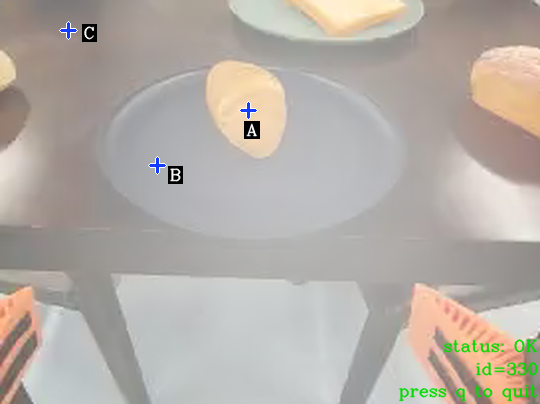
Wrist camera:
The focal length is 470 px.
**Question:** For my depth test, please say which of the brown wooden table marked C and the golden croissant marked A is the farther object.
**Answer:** The brown wooden table

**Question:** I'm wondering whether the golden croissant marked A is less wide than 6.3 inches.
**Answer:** Yes

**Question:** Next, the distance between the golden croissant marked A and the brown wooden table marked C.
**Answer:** 13.6 inches

